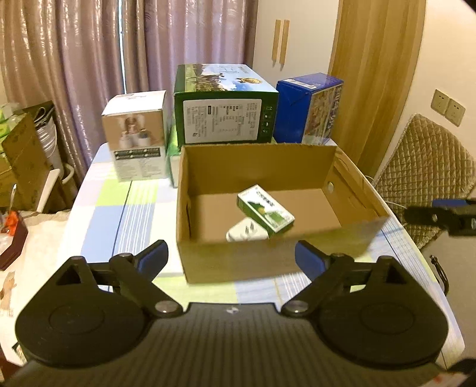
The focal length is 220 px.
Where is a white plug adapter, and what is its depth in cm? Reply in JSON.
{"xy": [247, 231], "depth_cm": 39.6}
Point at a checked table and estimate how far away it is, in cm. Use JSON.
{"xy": [125, 214], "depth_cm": 43.8}
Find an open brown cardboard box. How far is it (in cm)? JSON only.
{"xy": [218, 260], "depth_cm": 28.8}
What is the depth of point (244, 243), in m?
0.267
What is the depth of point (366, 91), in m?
0.683
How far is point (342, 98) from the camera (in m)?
0.687
